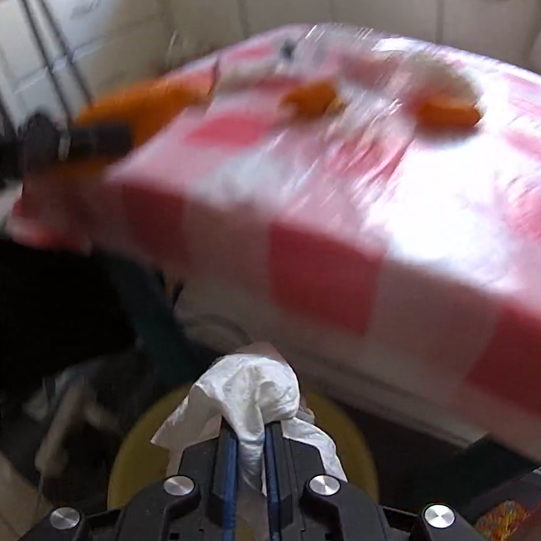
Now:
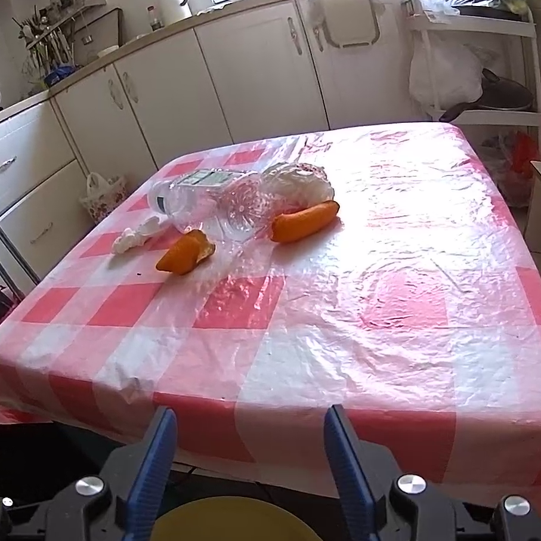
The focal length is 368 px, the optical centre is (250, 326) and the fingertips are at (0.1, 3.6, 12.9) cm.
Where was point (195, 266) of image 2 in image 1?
[324, 115]
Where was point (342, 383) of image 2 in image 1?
[497, 275]
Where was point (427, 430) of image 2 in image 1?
out of view
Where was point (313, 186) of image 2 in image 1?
[463, 86]
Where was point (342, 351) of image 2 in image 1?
[495, 245]
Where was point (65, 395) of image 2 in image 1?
[138, 208]
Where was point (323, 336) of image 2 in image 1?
[474, 224]
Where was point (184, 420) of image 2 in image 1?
[304, 262]
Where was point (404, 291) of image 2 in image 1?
out of view
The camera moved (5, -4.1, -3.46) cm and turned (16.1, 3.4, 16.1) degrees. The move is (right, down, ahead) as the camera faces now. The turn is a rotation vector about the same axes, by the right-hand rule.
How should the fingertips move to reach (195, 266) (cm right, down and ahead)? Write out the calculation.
In image 1: (324, 115)
Lens distortion: large, but it mostly cancels out here
With the camera's turn undone = (324, 115) rotated by (-16.1, -3.4, -16.1) degrees = (254, 228)
Shift in x = 254 − 195 = 59 px
Pixels from centre = 254 − 250 = 4 px
Depth = (focal length × move right − pixels from centre × move ahead) ÷ shift = (368 × 5 − 4 × (-3.46)) ÷ 59 = (1840 − (-13.84)) ÷ 59 = 1853.84 ÷ 59 = 31.4 cm
Right of the camera = (x − centre x) × depth ÷ focal length = (195 − 250) × 31.4 ÷ 368 = -4.7 cm
Down from the camera = (y − centre y) × depth ÷ focal length = (266 − 326) × 31.4 ÷ 368 = -5.1 cm
Offset = (right, down, depth) − fingertips = (-4.7, -5.1, 31.4) − (0.1, 3.6, 12.9) = (-4.8, -8.7, 18.5) cm
Between the fingers? no
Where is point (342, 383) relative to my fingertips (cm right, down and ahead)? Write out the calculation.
In image 1: (497, 275)
Lens distortion: too large to triangulate
Depth by eye ≈ 17.8 cm
Right of the camera ≈ 4.6 cm
Down from the camera ≈ 2.8 cm
Offset = (right, down, depth) − fingertips = (4.6, 2.8, 17.8) − (0.1, 3.6, 12.9) = (4.5, -0.8, 4.9) cm
Between the fingers? no
